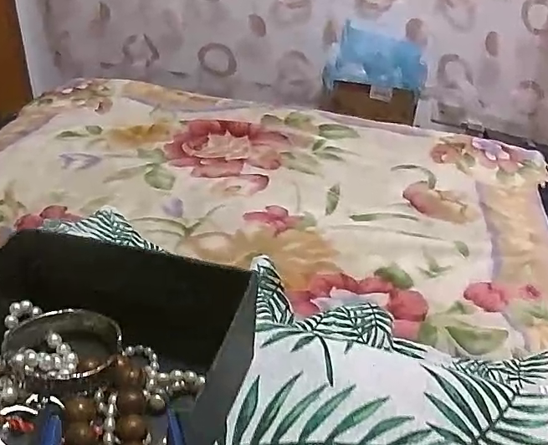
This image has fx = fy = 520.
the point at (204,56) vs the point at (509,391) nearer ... point at (509,391)
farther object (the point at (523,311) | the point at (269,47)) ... point at (269,47)
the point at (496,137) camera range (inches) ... 75
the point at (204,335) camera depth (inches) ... 9
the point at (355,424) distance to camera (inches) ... 9
